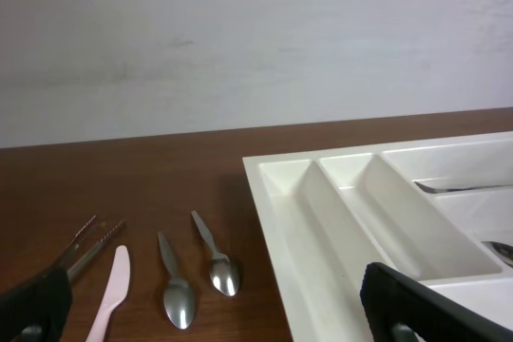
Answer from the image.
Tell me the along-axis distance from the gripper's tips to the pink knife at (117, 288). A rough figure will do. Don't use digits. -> fifteen centimetres
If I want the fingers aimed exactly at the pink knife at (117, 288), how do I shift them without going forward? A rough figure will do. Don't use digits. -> left ten centimetres / down sixteen centimetres
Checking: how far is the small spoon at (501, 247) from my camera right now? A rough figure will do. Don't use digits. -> thirty-one centimetres
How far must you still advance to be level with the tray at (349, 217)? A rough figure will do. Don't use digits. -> eighteen centimetres
